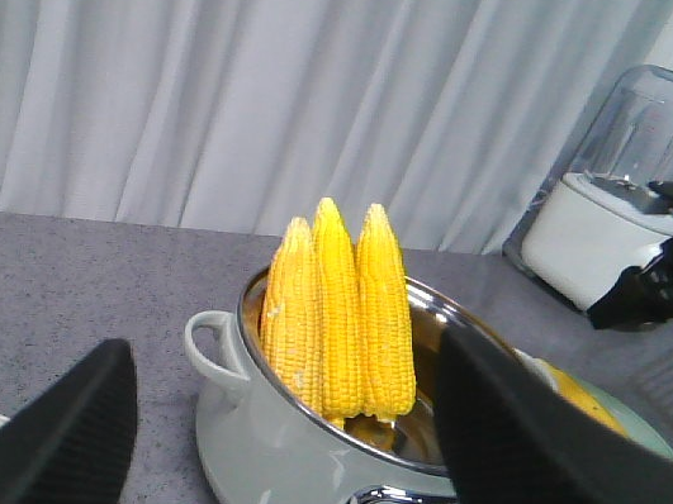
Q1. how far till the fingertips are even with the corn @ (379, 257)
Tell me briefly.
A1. The gripper's remaining advance to be level with the corn @ (379, 257) is 0.381 meters.

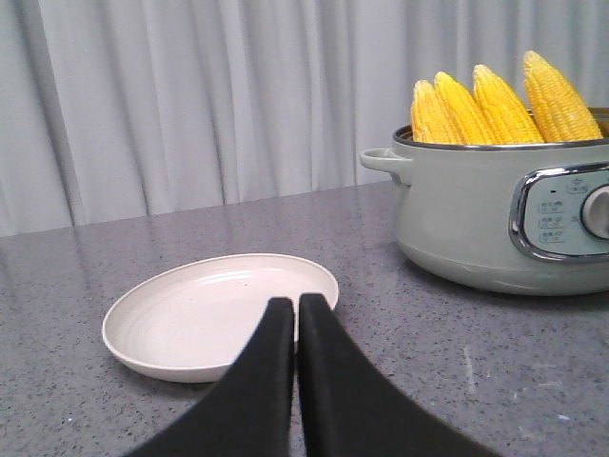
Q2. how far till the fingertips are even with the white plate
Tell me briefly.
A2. The gripper's remaining advance to be level with the white plate is 0.245 meters.

